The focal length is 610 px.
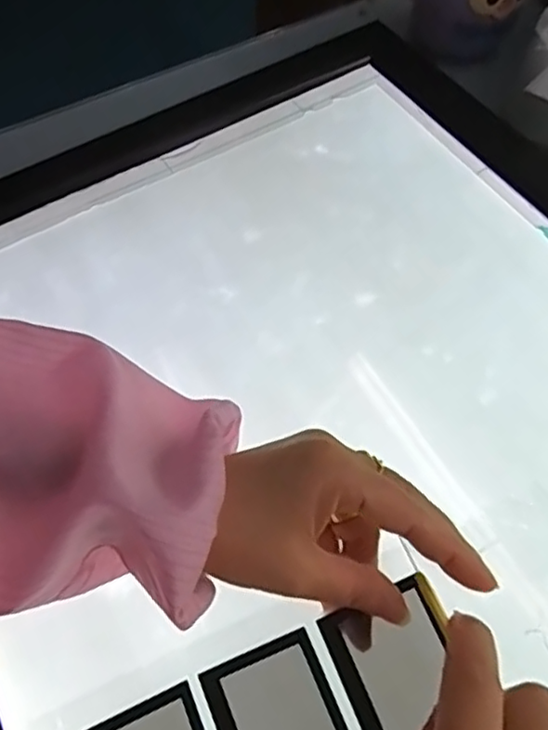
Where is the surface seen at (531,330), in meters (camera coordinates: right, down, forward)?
(0.154, -0.025, 0.391)

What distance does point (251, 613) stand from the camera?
0.963ft

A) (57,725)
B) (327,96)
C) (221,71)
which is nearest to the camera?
(57,725)

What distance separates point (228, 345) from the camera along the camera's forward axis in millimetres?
375

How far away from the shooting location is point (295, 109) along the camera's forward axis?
45.9 centimetres

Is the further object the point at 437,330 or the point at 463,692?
the point at 437,330

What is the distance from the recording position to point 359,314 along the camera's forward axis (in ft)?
1.282

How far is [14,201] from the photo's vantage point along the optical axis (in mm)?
395

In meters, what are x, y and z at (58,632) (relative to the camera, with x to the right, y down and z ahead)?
(-0.103, 0.124, 0.296)

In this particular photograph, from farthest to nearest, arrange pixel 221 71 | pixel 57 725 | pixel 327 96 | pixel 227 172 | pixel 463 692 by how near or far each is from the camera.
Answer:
1. pixel 221 71
2. pixel 327 96
3. pixel 227 172
4. pixel 57 725
5. pixel 463 692

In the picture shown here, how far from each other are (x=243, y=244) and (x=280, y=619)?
0.736ft

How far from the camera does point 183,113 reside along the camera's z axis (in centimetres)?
43.7

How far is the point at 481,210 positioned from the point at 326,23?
0.271 meters

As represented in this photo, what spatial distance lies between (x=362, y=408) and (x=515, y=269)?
14.1cm

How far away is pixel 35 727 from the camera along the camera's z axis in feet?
0.903

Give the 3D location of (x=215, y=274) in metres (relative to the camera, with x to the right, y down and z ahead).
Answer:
(-0.038, -0.061, 0.390)

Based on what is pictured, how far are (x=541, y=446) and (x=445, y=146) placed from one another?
22.7 centimetres

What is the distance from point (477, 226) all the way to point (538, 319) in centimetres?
7.5

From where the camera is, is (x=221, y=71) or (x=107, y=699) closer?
(x=107, y=699)

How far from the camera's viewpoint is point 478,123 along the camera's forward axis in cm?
52.3

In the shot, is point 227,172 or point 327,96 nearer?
point 227,172

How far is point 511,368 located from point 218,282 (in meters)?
0.182

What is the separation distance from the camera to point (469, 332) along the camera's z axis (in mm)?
389
